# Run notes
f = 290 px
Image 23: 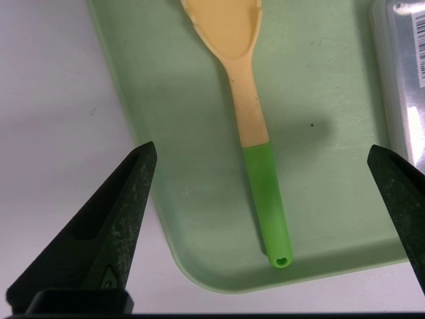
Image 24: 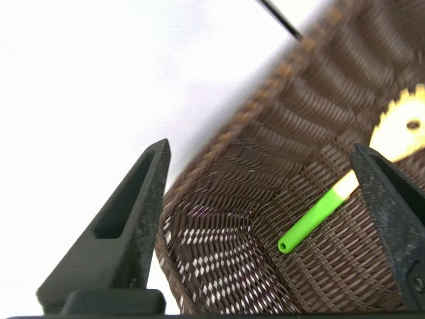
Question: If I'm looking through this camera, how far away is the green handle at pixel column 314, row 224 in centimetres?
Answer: approximately 23.8 cm

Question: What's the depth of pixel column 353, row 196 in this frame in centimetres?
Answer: approximately 23.5 cm

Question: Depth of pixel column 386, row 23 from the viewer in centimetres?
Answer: approximately 17.6 cm

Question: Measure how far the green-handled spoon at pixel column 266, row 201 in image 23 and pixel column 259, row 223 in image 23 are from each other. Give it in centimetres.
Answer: approximately 2.3 cm

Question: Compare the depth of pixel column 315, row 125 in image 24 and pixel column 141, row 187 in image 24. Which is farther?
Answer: pixel column 315, row 125 in image 24

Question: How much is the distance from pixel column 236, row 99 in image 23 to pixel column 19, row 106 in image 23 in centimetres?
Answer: approximately 11.2 cm

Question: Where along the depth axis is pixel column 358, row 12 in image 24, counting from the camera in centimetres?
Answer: approximately 16.1 cm

